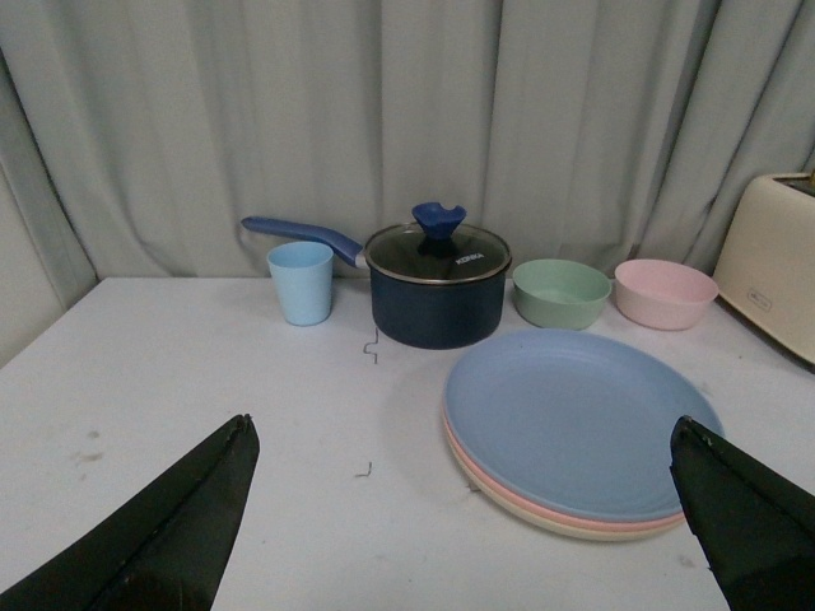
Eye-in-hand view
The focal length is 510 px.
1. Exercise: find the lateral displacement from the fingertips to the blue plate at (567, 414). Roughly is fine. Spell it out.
Right by fourteen centimetres.
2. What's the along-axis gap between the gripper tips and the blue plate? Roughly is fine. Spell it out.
Twenty-eight centimetres.
